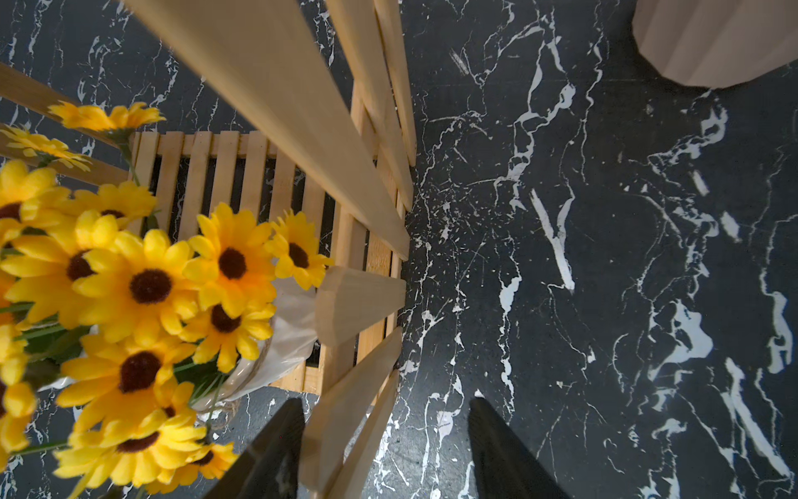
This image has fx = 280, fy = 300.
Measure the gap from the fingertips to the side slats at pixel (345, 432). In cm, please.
1.9 cm.
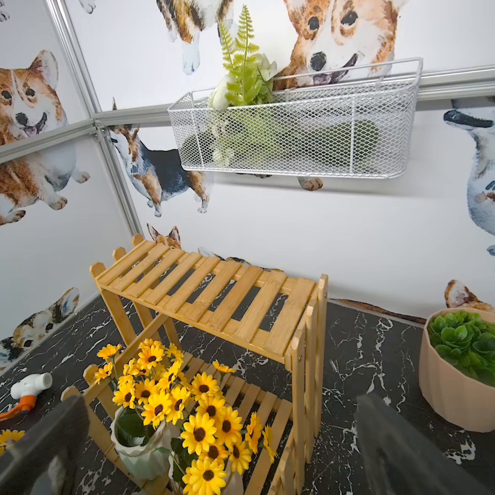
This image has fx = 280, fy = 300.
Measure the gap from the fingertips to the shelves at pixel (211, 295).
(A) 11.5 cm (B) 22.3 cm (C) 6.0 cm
(B)
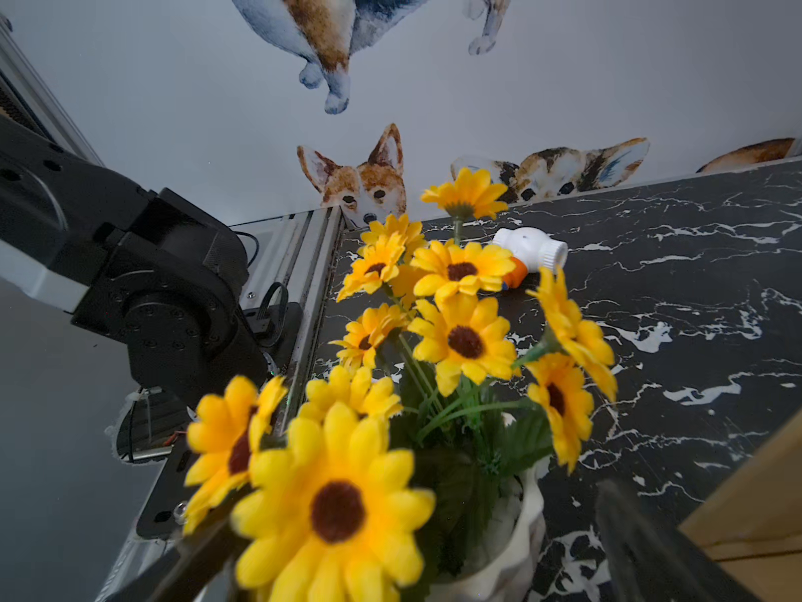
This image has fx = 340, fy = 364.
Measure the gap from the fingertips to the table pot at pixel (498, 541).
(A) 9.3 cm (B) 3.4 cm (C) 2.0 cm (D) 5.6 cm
(D)
